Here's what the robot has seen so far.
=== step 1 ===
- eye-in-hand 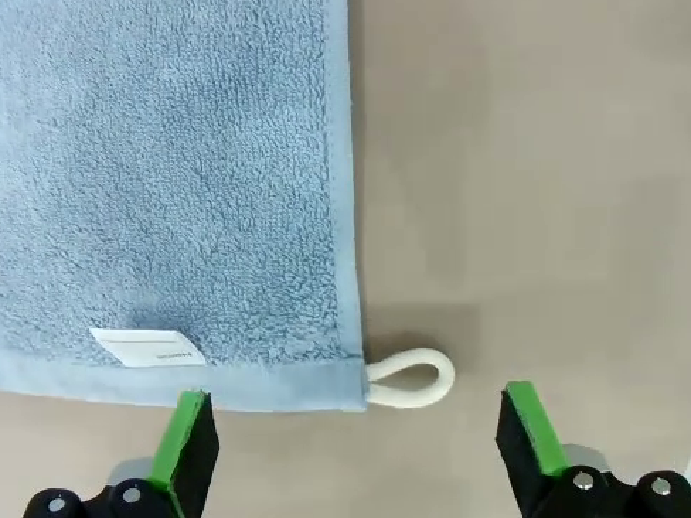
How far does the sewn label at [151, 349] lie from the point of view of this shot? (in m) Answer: 0.175
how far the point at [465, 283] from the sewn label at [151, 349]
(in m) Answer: 0.113
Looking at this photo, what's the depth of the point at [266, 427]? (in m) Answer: 0.186
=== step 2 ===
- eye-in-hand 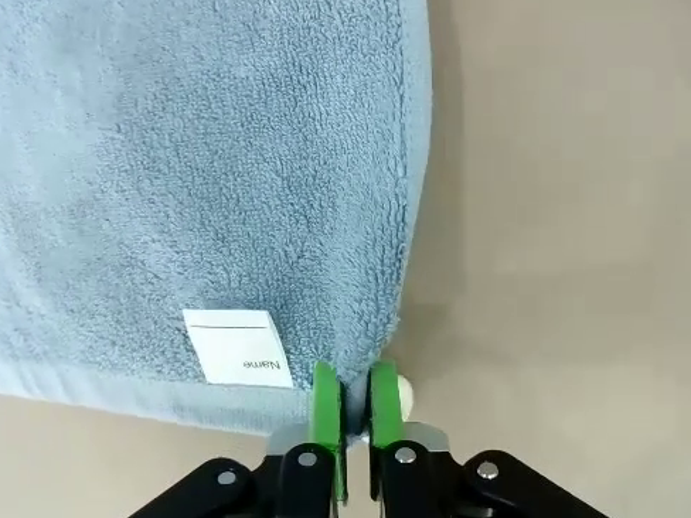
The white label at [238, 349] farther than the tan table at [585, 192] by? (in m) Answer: 0.032
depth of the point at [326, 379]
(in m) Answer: 0.144
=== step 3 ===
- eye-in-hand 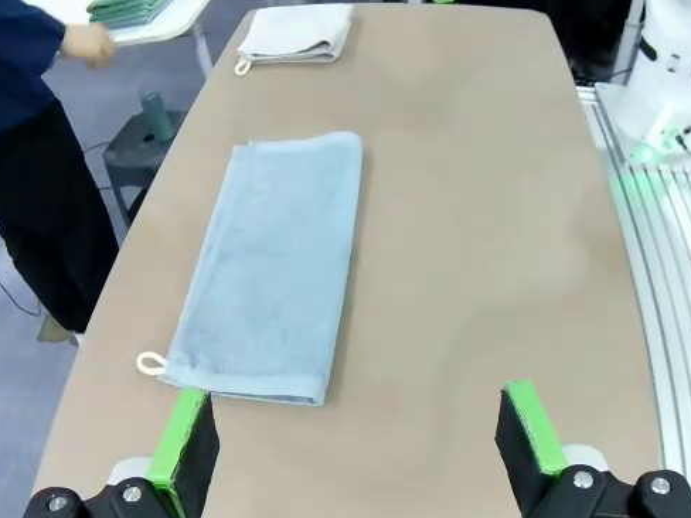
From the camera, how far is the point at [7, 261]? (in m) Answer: 1.800
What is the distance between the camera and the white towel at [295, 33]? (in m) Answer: 0.833
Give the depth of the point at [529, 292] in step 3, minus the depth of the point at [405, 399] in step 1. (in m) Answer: 0.335
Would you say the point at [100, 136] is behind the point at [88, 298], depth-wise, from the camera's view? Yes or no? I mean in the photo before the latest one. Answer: No
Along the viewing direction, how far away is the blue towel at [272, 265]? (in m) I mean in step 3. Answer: 0.558
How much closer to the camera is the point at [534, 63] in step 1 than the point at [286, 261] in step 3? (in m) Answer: 0.417
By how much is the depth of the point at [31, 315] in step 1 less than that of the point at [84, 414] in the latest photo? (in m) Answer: 0.292
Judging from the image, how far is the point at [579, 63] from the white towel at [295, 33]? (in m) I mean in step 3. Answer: 2.013
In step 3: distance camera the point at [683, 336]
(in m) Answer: 0.602
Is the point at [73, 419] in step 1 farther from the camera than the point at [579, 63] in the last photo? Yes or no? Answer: No
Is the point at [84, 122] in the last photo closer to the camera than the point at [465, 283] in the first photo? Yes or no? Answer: No
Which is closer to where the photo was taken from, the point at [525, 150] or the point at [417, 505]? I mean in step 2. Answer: point at [417, 505]
